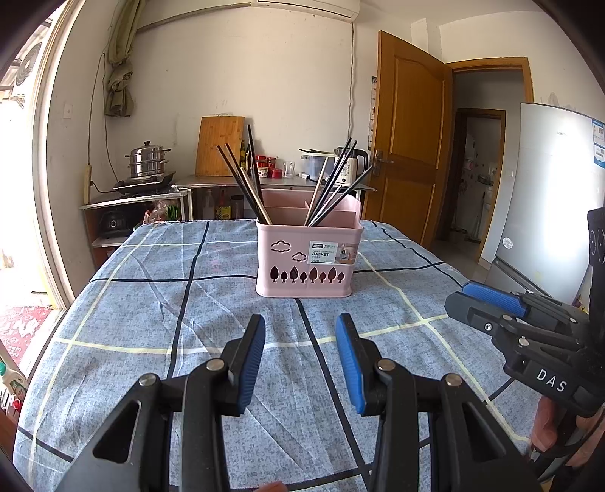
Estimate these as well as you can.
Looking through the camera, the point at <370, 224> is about 26.6 inches away.
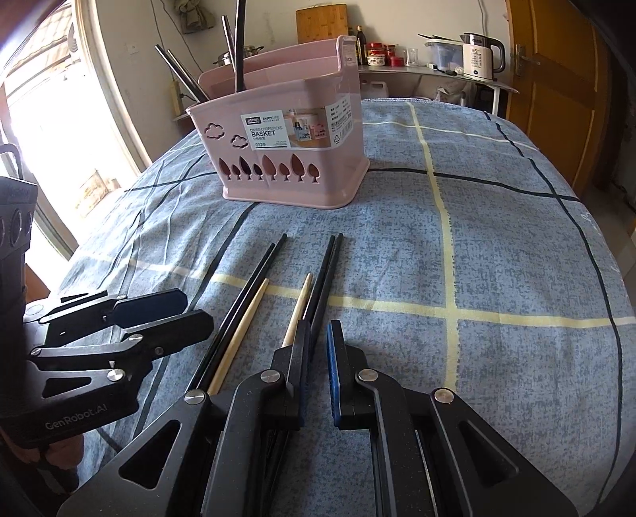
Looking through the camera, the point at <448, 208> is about 6.9 inches away.
